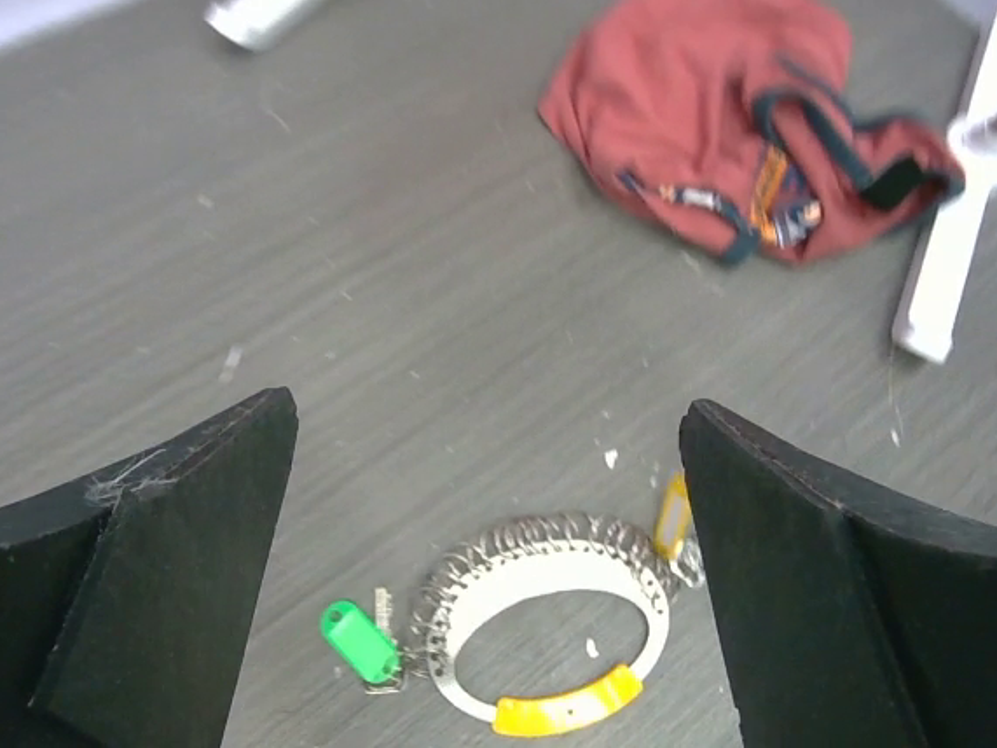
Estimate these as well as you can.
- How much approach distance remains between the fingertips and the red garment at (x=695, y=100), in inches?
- 14.1 in in the pointing direction.
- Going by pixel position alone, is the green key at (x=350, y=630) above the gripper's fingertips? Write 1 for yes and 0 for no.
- 0.
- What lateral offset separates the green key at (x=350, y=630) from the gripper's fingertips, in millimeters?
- Maybe 75 mm left.
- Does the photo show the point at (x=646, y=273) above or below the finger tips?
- The point at (x=646, y=273) appears above the finger tips in the photo.
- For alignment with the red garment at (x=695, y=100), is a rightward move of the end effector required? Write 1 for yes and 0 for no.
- 1
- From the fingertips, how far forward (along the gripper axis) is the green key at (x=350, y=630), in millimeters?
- Close to 24 mm.
